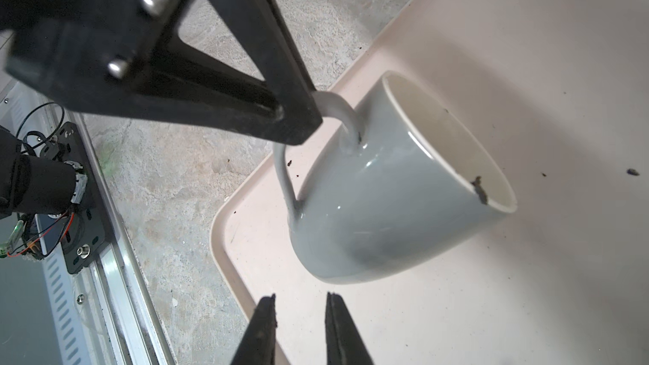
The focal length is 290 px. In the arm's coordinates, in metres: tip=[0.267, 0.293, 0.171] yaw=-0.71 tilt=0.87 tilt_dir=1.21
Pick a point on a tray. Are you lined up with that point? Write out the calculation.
Tray: at (570, 49)
Going straight down, the gripper lands at: (367, 278)
Error right in the picture ≈ 0.162 m
Error up in the picture ≈ 0.152 m
Picture right, in the arm's axes = (cos(yaw), sin(yaw)) = (cos(-0.71), sin(-0.71)) = (0.758, -0.652)
Picture up, in the arm's axes = (-sin(yaw), cos(yaw)) = (0.652, 0.758)
Move = error right × picture right + error up × picture up = 0.162 × (0.758, -0.652) + 0.152 × (0.652, 0.758) = (0.222, 0.010) m
Target = tip + move = (0.267, 0.293) + (0.222, 0.010) = (0.489, 0.303) m
Length of the move = √(0.222² + 0.010²) = 0.222 m
Lined up (within 0.02 m)? 0.222 ≥ 0.02, so no
